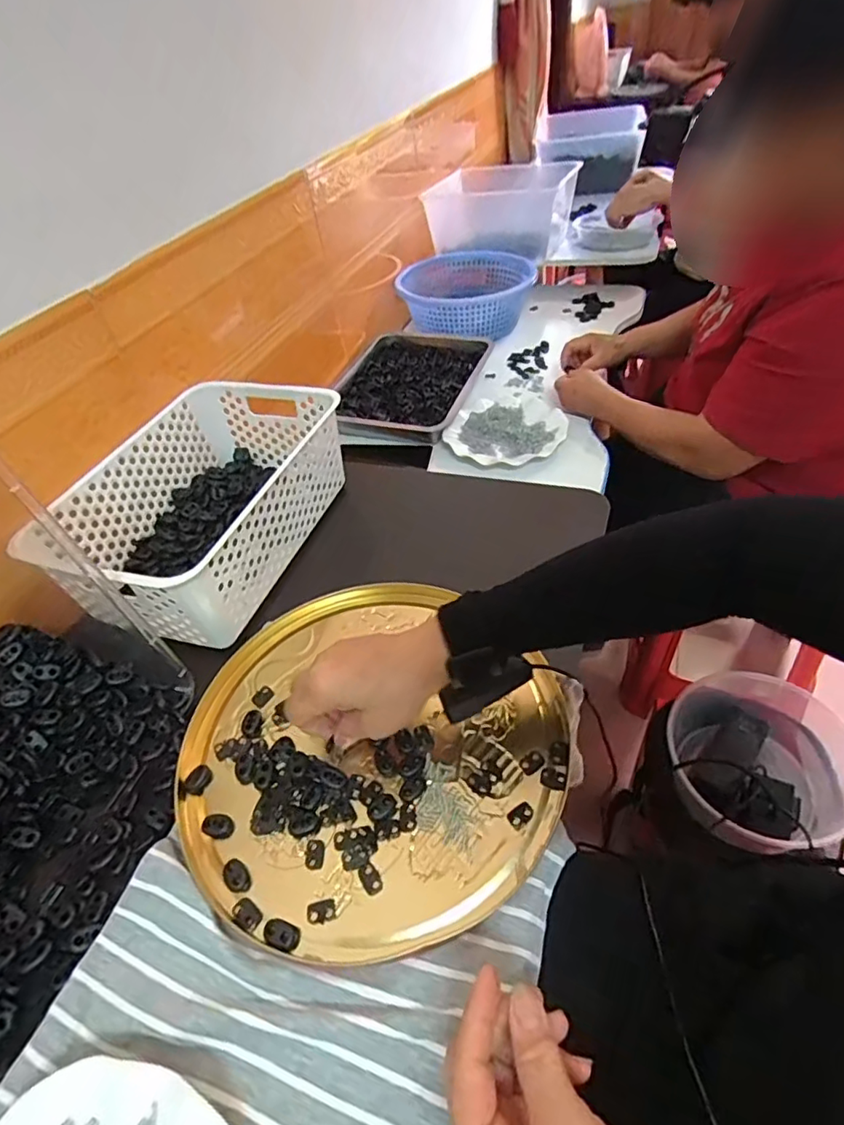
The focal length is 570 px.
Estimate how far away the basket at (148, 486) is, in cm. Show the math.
Edges: (328, 388), (156, 635)
Real span ≈ 31.8 cm
Span in the image = √((328 - 156)² + (635 - 388)²) = 301 px
Depth = focal length × real span / span in the image = 570 × 31.8 / 301 = 60.2 cm
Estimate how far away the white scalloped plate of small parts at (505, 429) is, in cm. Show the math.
Edges: (448, 445), (566, 415)
Real span ≈ 19.1 cm
Span in the image = √((566 - 448)² + (445 - 415)²) = 122 px
Depth = focal length × real span / span in the image = 570 × 19.1 / 122 = 89.2 cm
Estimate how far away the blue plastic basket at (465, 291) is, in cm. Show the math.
Edges: (394, 282), (529, 296)
Real span ≈ 27.5 cm
Span in the image = √((529 - 394)² + (296 - 282)²) = 136 px
Depth = focal length × real span / span in the image = 570 × 27.5 / 136 = 115.3 cm
